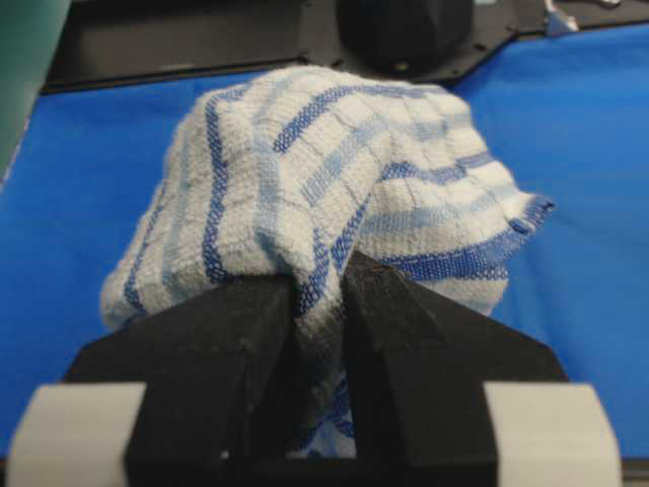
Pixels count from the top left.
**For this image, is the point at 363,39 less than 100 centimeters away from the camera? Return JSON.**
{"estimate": true}

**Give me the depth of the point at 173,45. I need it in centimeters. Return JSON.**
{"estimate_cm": 72.3}

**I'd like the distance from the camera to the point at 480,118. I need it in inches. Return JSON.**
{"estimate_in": 21.6}

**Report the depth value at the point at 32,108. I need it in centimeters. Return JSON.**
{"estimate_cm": 67.1}

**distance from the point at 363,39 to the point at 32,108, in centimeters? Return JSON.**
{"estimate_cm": 35.2}

